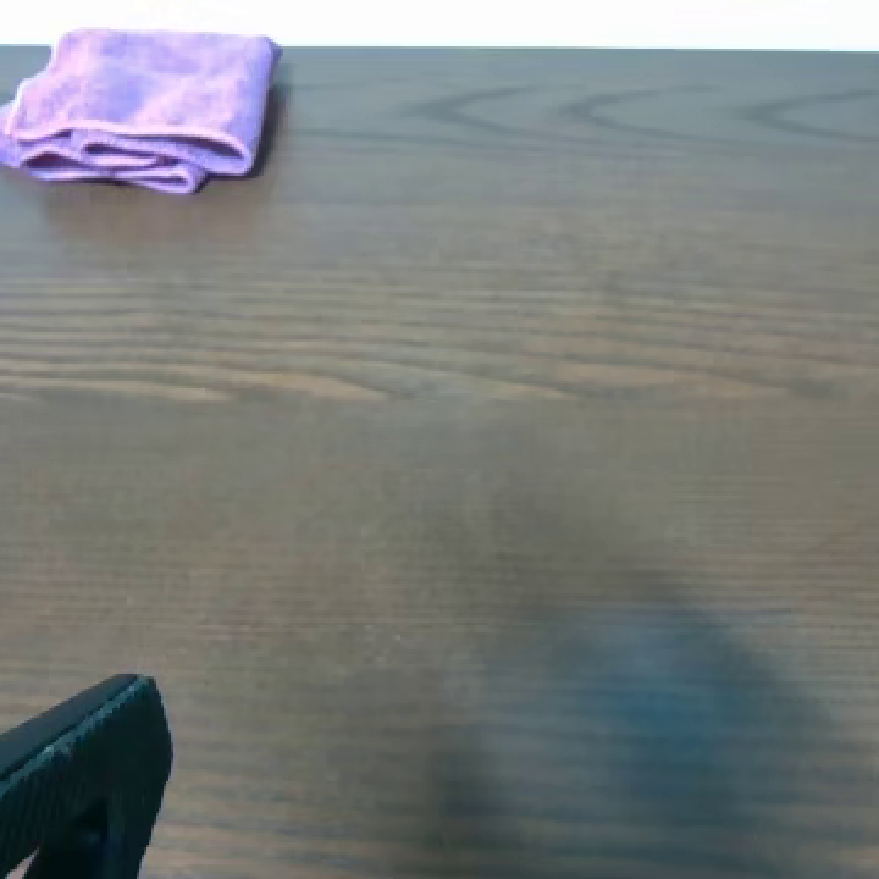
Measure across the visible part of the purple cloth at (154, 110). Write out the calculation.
True span: about 12.8 cm
Opposite edges: (9, 104), (262, 116)
Span in pixels = sqrt((262 - 9)^2 + (116 - 104)^2) = 253 px
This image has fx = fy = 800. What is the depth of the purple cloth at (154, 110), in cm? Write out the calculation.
Depth = focal length * true span / span in pixels = 800 * 12.8 / 253 = 40.5 cm
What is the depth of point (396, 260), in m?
0.38
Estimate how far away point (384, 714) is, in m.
0.23
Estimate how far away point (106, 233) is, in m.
0.39
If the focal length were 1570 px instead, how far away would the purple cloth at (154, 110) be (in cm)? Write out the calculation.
Depth = focal length * true span / span in pixels = 1570 * 12.8 / 253 = 79.4 cm
